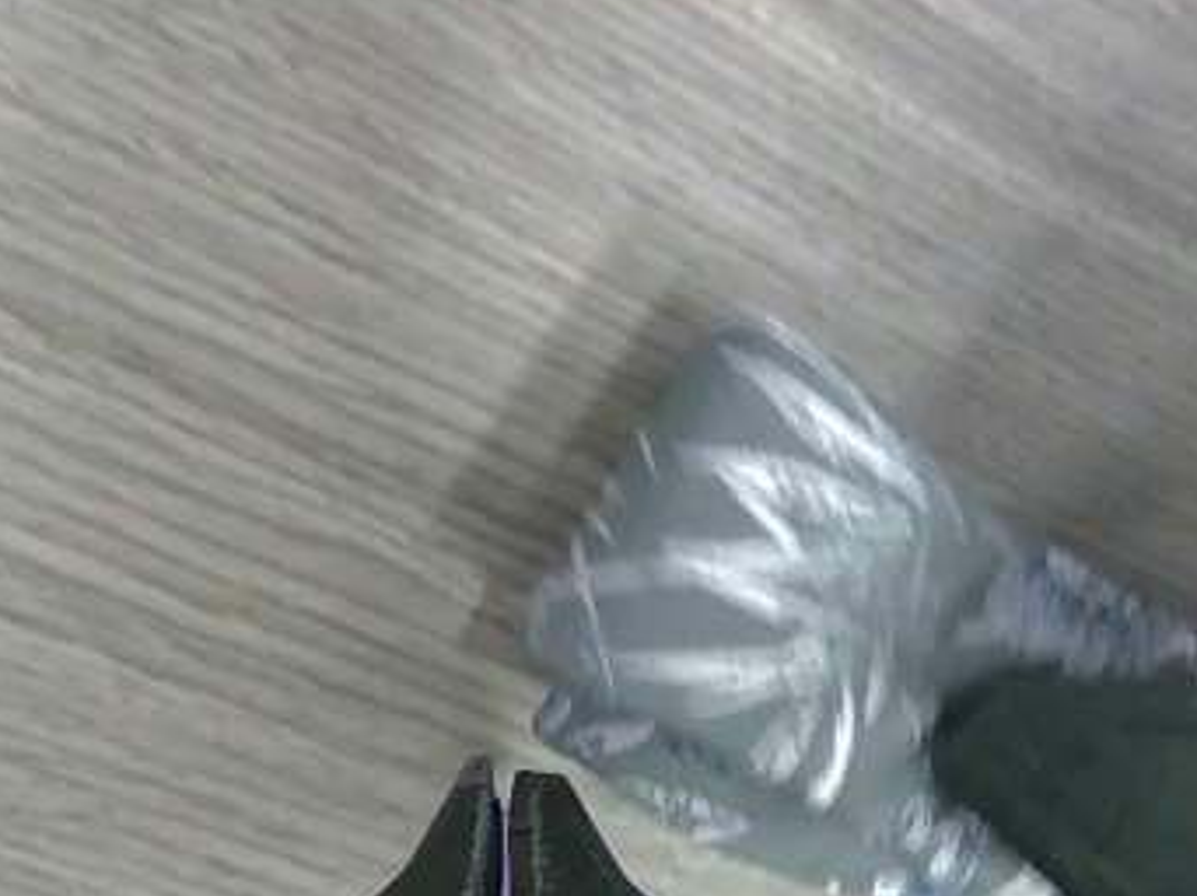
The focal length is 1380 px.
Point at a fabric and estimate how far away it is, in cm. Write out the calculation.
Pixel: (778, 586)
Edges: (775, 866), (1006, 519)
Apparent span = sqrt((1006 - 775)^2 + (866 - 519)^2) = 417 px
Actual span ≈ 4.6 cm
Depth = focal length * actual span / apparent span = 1380 * 4.6 / 417 = 15.2 cm
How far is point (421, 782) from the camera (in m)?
0.16
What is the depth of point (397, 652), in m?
0.16
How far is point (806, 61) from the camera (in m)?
0.15
